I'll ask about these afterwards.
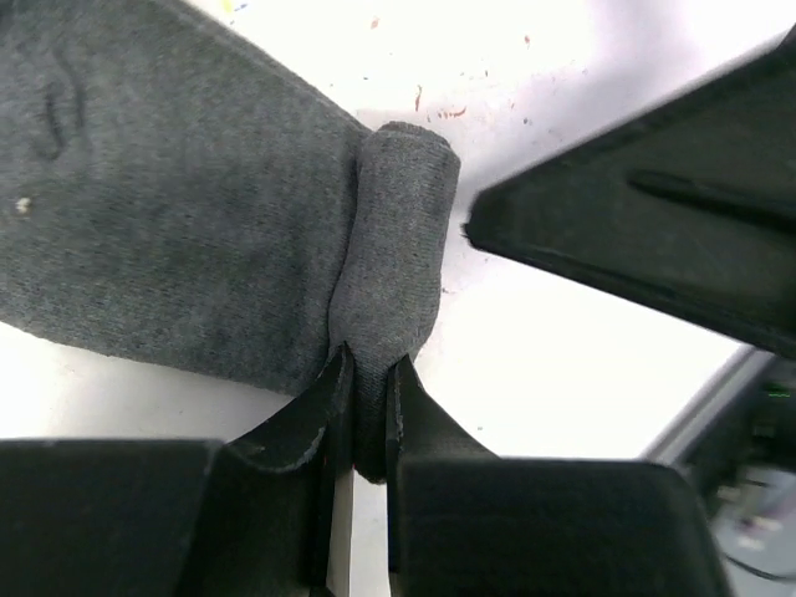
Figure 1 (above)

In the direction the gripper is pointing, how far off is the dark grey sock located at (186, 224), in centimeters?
1.7
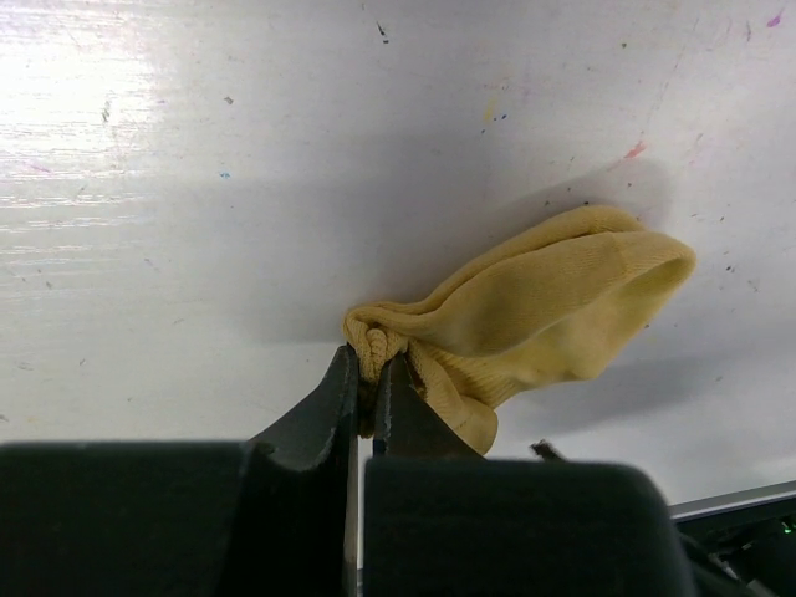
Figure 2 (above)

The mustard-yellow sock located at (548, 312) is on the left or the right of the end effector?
right
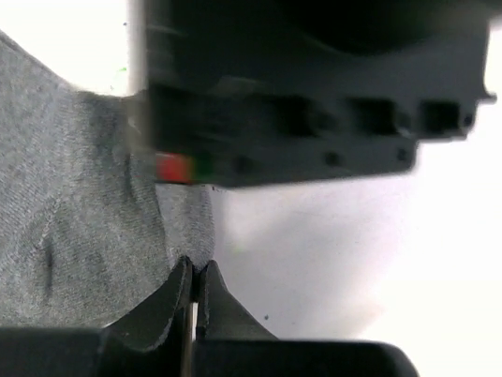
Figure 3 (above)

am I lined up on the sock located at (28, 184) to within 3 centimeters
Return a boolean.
false
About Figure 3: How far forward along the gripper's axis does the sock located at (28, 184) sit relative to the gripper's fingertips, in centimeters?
2.4
